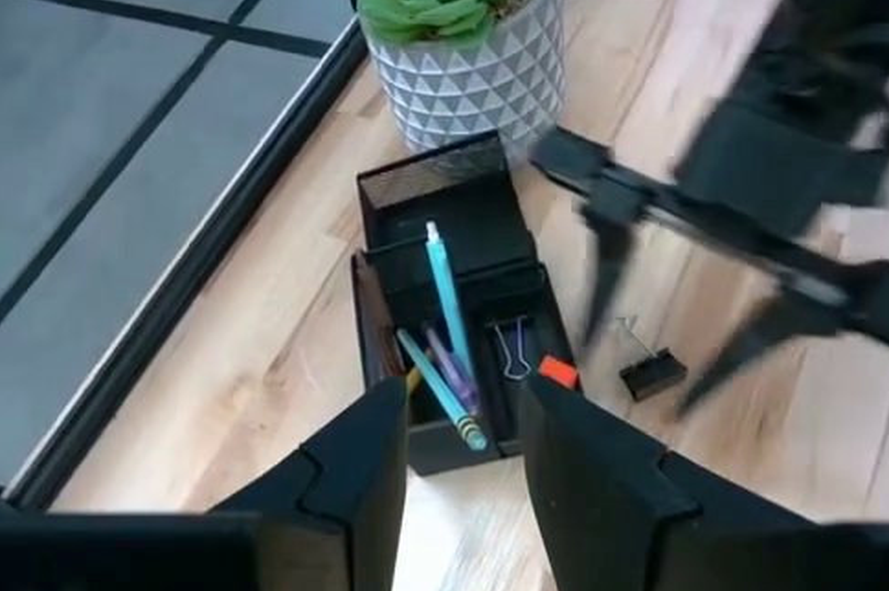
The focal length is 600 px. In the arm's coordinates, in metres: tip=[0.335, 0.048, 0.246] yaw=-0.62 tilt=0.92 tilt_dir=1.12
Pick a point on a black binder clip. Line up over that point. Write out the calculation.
Black binder clip: at (652, 369)
Where the gripper would land: (532, 575)
Gap right in the image: about 0.082 m
Gap up in the image: about 0.108 m
Image right, in the arm's axes = (cos(yaw), sin(yaw)) = (cos(-0.62), sin(-0.62)) = (0.814, -0.581)
Image up, in the arm's axes = (-sin(yaw), cos(yaw)) = (0.581, 0.814)
Move = gap right * image right + gap up * image up = 0.082 * (0.814, -0.581) + 0.108 * (0.581, 0.814) = (0.129, 0.040) m
Goal = tip + move = (0.335, 0.048) + (0.129, 0.040) = (0.464, 0.088) m
Length of the move = sqrt(0.129^2 + 0.040^2) = 0.135 m
Lined up before the move (within 0.02 m)? 0.135 >= 0.02, so no
